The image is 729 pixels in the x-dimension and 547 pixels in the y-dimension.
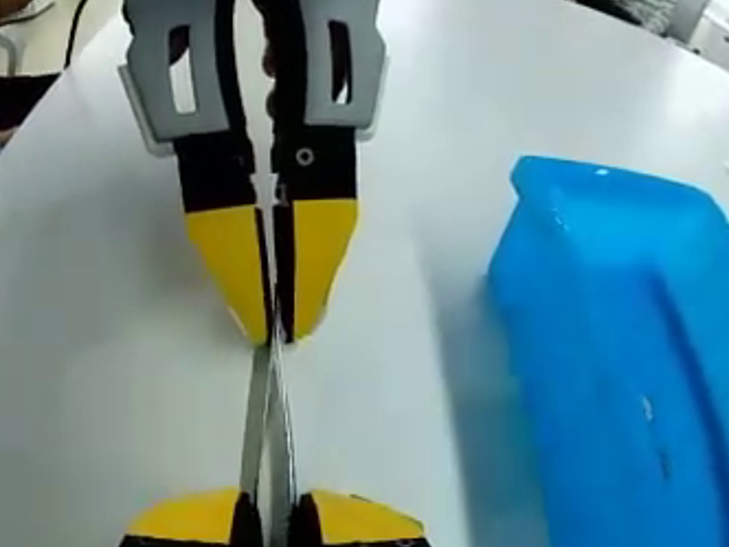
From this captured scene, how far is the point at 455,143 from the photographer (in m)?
0.251

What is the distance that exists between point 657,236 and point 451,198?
0.348 feet

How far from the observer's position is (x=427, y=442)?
13.9 centimetres

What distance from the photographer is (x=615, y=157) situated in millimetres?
285

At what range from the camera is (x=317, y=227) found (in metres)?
0.137

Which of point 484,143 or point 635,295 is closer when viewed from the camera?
point 635,295

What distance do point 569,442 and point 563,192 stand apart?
0.297ft

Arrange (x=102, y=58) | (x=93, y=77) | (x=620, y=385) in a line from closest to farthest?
1. (x=620, y=385)
2. (x=93, y=77)
3. (x=102, y=58)

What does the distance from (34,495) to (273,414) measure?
3.19 inches

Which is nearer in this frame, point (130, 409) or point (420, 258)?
point (130, 409)

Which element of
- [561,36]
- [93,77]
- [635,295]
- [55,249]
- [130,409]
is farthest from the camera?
[561,36]

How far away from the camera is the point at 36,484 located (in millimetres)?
103

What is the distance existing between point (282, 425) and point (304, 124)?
0.090 meters

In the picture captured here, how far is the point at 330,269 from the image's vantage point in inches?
5.62

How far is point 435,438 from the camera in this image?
140mm

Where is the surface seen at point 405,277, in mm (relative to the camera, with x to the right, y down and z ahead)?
(16, 2, 181)

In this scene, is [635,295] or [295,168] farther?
[635,295]

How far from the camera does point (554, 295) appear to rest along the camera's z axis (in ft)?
0.451

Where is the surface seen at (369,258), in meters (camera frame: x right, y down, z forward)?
(0.002, -0.006, 0.185)

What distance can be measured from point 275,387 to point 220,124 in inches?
3.24

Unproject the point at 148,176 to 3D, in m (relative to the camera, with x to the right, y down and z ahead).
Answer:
(-0.100, -0.046, 0.197)

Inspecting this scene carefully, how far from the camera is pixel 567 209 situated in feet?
0.562

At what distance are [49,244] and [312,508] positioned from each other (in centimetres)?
15.2
